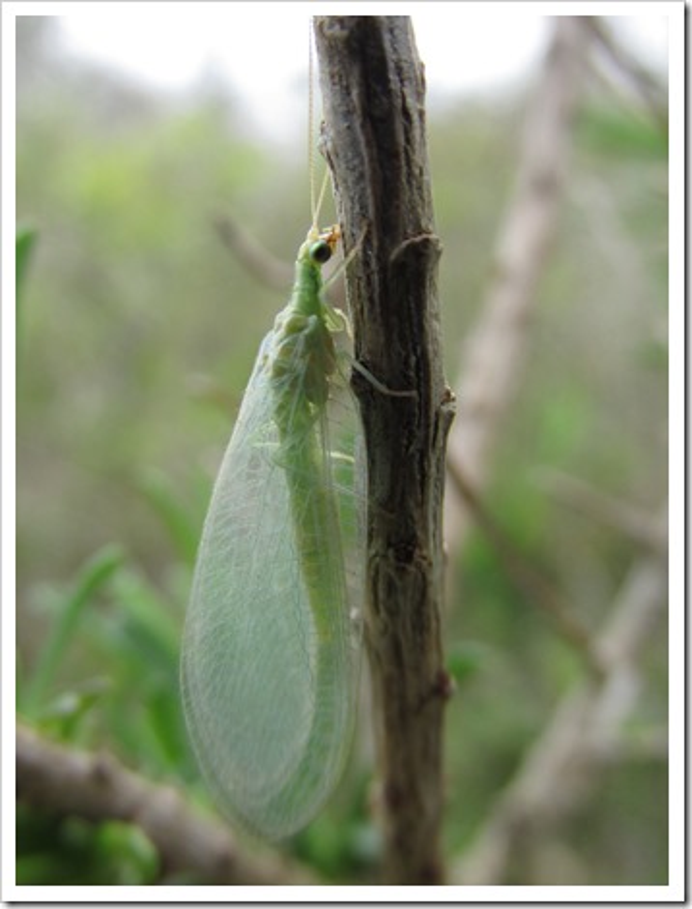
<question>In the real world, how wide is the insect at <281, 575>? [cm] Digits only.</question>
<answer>0.5</answer>
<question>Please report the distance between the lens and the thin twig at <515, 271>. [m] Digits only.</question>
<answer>0.063</answer>
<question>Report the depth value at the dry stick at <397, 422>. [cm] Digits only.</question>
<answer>3.6</answer>
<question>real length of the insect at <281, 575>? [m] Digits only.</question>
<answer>0.021</answer>
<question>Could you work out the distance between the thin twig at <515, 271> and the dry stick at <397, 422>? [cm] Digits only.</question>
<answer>3.0</answer>
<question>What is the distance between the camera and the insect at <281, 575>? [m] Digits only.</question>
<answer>0.046</answer>
